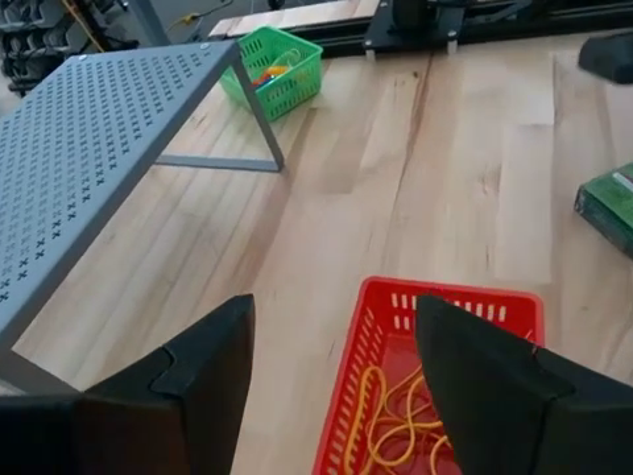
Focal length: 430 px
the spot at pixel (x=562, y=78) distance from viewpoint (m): 0.473
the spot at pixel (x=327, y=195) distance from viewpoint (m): 0.451
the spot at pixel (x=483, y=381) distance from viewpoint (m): 0.076
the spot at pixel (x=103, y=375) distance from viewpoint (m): 0.379
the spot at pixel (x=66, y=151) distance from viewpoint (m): 0.337
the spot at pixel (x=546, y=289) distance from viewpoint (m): 0.328
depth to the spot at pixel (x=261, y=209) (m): 0.464
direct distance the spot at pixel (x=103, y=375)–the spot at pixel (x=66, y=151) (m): 0.201
